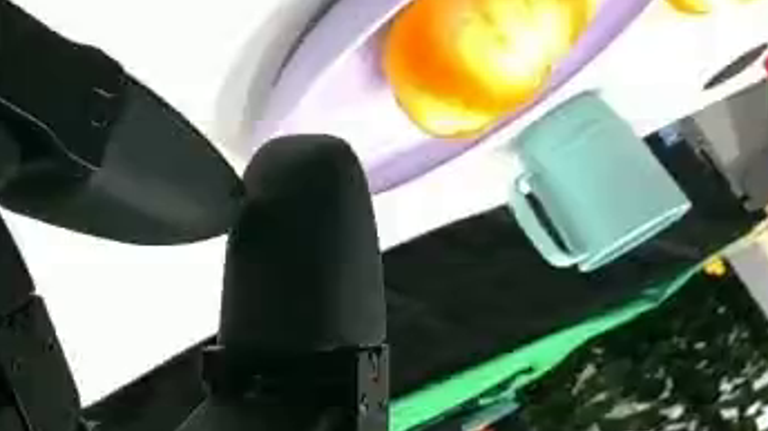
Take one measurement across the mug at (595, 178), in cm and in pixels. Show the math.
Real size ≈ 9.2 cm
Edge pixels: (523, 231), (644, 143)
Apparent size = √((644 − 523)² + (231 − 143)²) = 150 px
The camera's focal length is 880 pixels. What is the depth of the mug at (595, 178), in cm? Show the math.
Depth = focal length × real size / apparent size = 880 × 9.2 / 150 = 54.0 cm
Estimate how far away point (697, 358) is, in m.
4.106
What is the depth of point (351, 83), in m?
0.348
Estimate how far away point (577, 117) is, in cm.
54.9
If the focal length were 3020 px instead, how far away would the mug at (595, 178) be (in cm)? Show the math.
Depth = focal length × real size / apparent size = 3020 × 9.2 / 150 = 185.2 cm
